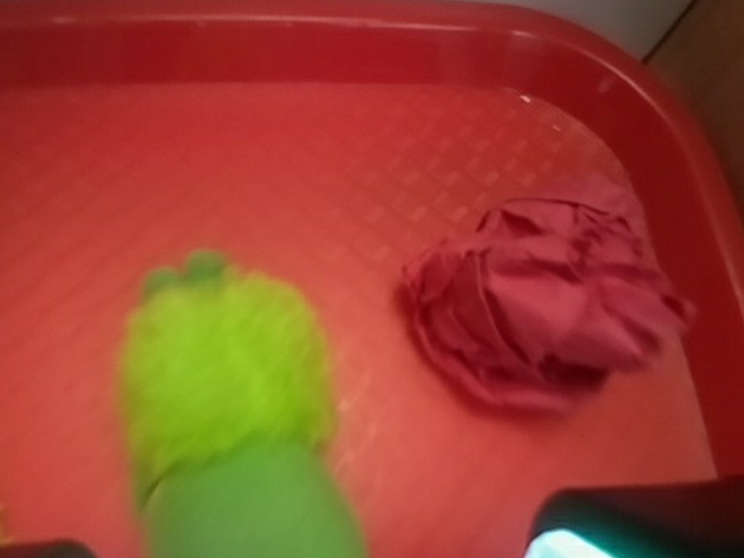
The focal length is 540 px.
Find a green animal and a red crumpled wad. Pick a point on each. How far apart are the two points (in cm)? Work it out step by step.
Green animal: pixel (232, 438), depth ≈ 8.9 cm
Red crumpled wad: pixel (542, 301), depth ≈ 10.1 cm
Gap in the image plane ≈ 6.1 cm
Depth gap = 10.1 - 8.9 = 1.2 cm
Total distance = √(gap in the image plane² + depth gap²) = √(6.1² + 1.2²) = 6.2 cm
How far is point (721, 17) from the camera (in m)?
0.135
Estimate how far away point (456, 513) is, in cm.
12.1
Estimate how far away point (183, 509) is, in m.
0.086
